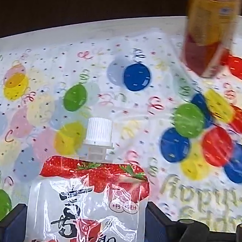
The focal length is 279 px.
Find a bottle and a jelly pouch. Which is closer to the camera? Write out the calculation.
Bottle: at (213, 13), depth ≈ 27.6 cm
Jelly pouch: at (88, 218), depth ≈ 12.8 cm
Compare the depths: 12.8 < 27.6
Closer: jelly pouch
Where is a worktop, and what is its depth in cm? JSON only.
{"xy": [51, 43], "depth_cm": 46.8}
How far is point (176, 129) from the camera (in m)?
0.35
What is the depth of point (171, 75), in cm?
38.4
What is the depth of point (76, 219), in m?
0.13
